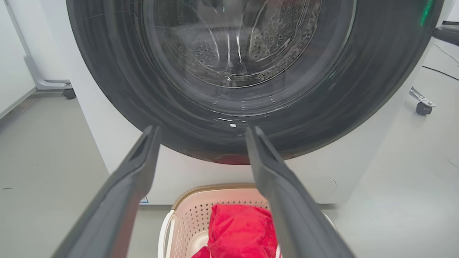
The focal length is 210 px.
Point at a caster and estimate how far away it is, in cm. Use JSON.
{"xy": [422, 107], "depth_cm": 95.6}
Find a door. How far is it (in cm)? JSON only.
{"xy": [110, 74], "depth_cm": 32.8}
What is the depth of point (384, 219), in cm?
58.7
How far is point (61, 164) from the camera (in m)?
0.595
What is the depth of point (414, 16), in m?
0.250
